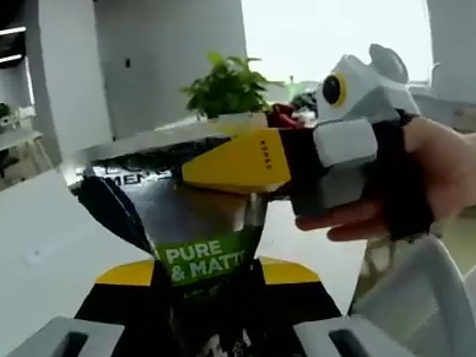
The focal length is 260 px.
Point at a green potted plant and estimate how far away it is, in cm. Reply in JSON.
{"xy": [226, 84], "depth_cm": 100.2}
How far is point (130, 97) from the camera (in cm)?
334.5
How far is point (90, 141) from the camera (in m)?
2.796
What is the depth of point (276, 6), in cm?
201.5
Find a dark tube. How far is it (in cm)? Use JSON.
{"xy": [199, 216], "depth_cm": 10.1}
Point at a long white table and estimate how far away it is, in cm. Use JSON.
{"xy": [3, 265], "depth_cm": 42.3}
